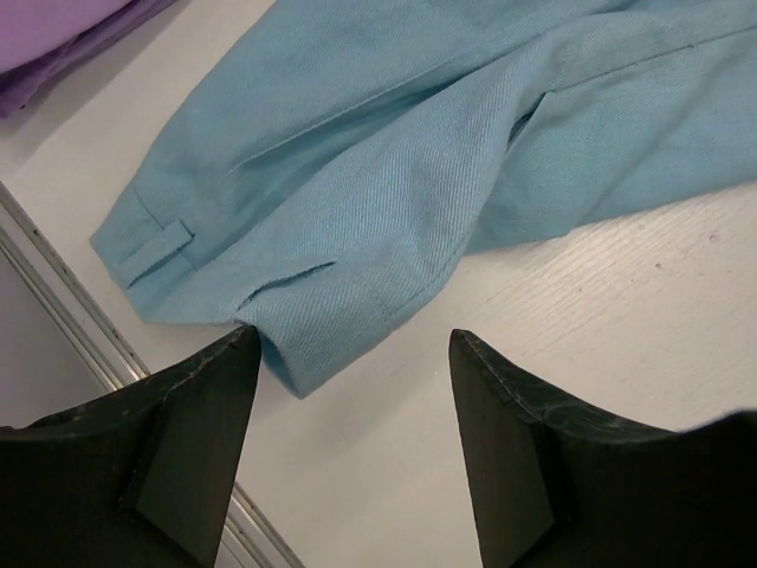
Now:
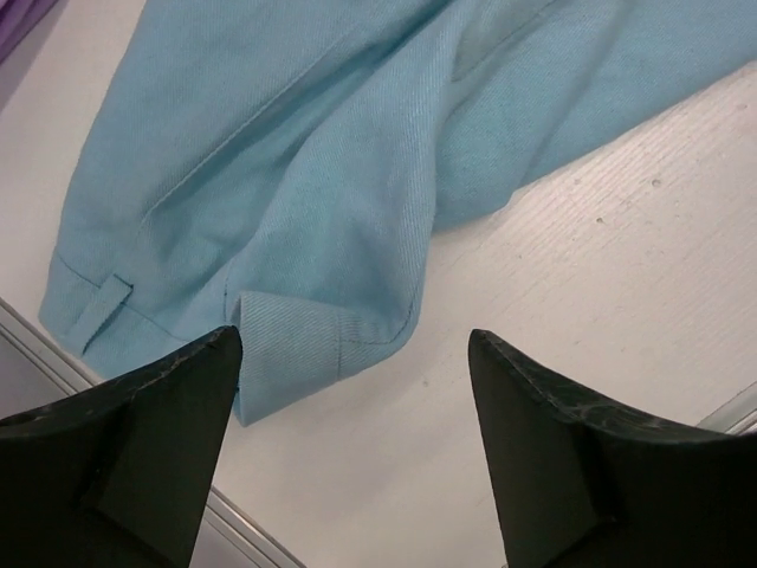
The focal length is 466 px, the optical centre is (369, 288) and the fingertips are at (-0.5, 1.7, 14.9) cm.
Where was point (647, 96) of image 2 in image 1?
[705, 170]
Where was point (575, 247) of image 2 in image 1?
[632, 288]
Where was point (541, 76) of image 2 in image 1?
[630, 121]
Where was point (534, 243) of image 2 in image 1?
[594, 278]
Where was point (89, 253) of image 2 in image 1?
[163, 193]
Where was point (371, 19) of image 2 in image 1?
[489, 45]
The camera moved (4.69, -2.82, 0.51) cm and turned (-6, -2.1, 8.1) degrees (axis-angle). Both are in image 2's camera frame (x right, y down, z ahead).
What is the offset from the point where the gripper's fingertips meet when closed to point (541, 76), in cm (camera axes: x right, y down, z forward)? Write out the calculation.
Same point in image 1: (630, 121)
Lens distortion: small
With the camera's turn undone = (630, 121) rotated by (6, 2.1, -8.1) degrees = (635, 20)
Shift in x = 635 - 541 = 94 px
Pixels from centre = 635 - 369 = 266 px
Depth = (focal length * move right - pixels from centre * move ahead) / shift = (466 * 4.69 - 266 * 0.51) / 94 = (2185.54 - 135.66) / 94 = 2049.88 / 94 = 21.8 cm
Right of the camera = (x - centre x) * depth / focal length = (541 - 369) * 21.8 / 466 = 8.0 cm
Down from the camera = (y - centre y) * depth / focal length = (76 - 288) * 21.8 / 466 = -9.9 cm
From the fingertips = (right, down, depth) - fingertips = (8.0, -9.9, 21.8) - (-0.5, 1.7, 14.9) = (8.5, -11.6, 6.9) cm
Between the fingers? no
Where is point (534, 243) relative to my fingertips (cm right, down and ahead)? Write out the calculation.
Same point in image 1: (594, 278)
Lens distortion: small
With the camera's turn undone = (594, 278) rotated by (6, 2.1, -8.1) degrees = (611, 194)
Shift in x = 611 - 534 = 77 px
Pixels from centre = 611 - 369 = 242 px
Depth = (focal length * move right - pixels from centre * move ahead) / shift = (466 * 4.69 - 242 * 0.51) / 77 = (2185.54 - 123.42) / 77 = 2062.12 / 77 = 26.8 cm
Right of the camera = (x - centre x) * depth / focal length = (534 - 369) * 26.8 / 466 = 9.5 cm
Down from the camera = (y - centre y) * depth / focal length = (243 - 288) * 26.8 / 466 = -2.6 cm
From the fingertips = (right, down, depth) - fingertips = (9.5, -2.6, 26.8) - (-0.5, 1.7, 14.9) = (10.0, -4.3, 11.9) cm
Between the fingers? no
